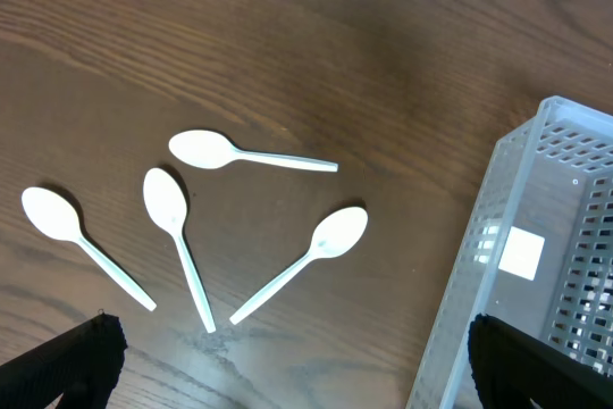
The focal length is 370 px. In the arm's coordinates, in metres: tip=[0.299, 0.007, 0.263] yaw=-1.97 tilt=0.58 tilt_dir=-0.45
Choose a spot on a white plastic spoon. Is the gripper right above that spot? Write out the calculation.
White plastic spoon: at (165, 198)
Going straight down, the gripper lands at: (281, 271)
Gap right in the picture ≈ -0.116 m
Gap up in the picture ≈ 0.071 m
Picture right, in the arm's axes = (cos(yaw), sin(yaw)) = (cos(-1.97), sin(-1.97)) = (-0.389, -0.921)
Picture up, in the arm's axes = (-sin(yaw), cos(yaw)) = (0.921, -0.389)
Move = gap right × picture right + gap up × picture up = -0.116 × (-0.389, -0.921) + 0.071 × (0.921, -0.389) = (0.111, 0.079) m
Goal = tip + move = (0.299, 0.007) + (0.111, 0.079) = (0.410, 0.086) m
Distance to move = √(0.111² + 0.079²) = 0.136 m
Lined up (within 0.02 m)? 0.136 ≥ 0.02, so no
